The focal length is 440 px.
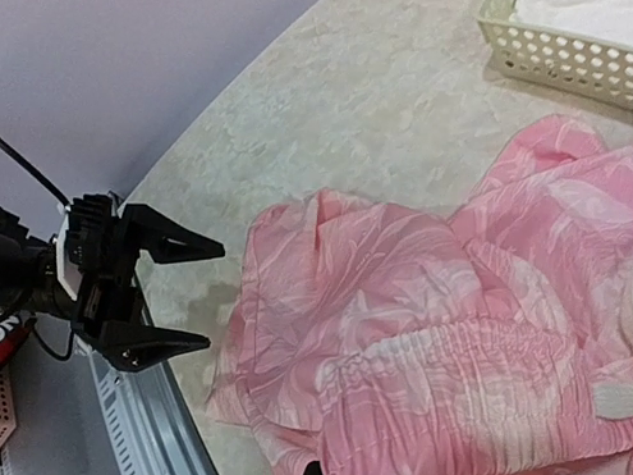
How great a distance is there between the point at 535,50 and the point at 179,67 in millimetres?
515

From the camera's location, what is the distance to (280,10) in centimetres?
64.7

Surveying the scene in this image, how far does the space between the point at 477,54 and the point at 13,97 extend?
621mm

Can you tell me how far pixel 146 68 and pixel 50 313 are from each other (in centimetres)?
43.0

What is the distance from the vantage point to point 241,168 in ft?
1.740

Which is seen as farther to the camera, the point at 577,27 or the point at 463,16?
the point at 463,16

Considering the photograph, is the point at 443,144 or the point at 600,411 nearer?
the point at 600,411

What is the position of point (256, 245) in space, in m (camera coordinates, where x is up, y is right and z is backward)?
(-0.007, -0.058, -0.417)

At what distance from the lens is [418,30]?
1.560ft

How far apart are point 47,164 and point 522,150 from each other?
66.1 centimetres

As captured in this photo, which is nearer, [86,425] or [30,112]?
[86,425]

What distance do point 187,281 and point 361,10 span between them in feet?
1.394

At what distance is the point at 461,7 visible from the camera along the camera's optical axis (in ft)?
1.499

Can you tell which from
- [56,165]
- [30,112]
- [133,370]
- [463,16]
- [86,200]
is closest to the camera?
[86,200]

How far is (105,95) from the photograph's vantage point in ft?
1.938

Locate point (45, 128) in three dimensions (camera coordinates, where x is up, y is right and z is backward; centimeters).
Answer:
(16.9, -41.5, -56.8)

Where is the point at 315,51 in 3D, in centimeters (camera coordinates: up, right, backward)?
(25.2, -0.3, -55.9)

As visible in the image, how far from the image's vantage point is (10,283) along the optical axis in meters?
0.273

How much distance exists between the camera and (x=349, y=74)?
50.2 cm

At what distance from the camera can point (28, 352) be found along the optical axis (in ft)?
2.186

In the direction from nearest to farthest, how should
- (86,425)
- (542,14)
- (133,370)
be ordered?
(133,370), (542,14), (86,425)

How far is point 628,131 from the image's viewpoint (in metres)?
0.298

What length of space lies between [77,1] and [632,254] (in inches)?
26.52
